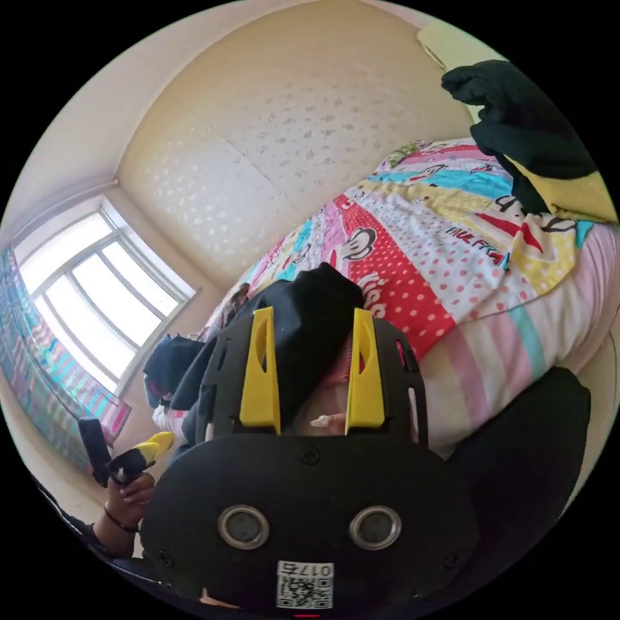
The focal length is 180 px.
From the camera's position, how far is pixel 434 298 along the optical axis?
150mm

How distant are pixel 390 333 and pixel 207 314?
1.92 metres

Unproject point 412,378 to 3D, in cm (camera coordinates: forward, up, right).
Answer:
(7.1, -2.8, 4.6)

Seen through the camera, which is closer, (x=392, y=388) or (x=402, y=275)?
(x=392, y=388)

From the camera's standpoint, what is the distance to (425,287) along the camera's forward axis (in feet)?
0.55

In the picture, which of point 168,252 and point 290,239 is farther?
point 168,252

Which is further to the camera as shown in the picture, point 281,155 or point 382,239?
point 281,155

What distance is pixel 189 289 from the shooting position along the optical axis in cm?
166.8

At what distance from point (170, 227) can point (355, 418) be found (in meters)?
2.33

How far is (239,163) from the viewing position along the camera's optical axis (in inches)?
44.25

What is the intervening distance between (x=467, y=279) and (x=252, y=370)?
196 mm

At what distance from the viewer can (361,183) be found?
1.08 metres

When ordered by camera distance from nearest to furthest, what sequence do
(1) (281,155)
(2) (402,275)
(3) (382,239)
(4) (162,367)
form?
(2) (402,275) → (3) (382,239) → (4) (162,367) → (1) (281,155)

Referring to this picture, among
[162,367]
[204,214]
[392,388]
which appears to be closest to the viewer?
[392,388]

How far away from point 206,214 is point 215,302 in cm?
92.2

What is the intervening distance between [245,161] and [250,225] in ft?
1.90

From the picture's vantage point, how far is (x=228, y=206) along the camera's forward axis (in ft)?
4.51

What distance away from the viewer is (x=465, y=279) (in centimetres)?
13.5

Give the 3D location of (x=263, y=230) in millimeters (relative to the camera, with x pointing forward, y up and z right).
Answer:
(1516, 771, -418)

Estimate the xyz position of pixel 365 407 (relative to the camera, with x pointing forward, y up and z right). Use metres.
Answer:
(0.062, -0.035, 0.021)

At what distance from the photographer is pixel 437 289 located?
0.506ft

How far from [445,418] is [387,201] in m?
0.58

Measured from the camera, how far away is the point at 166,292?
1623 millimetres
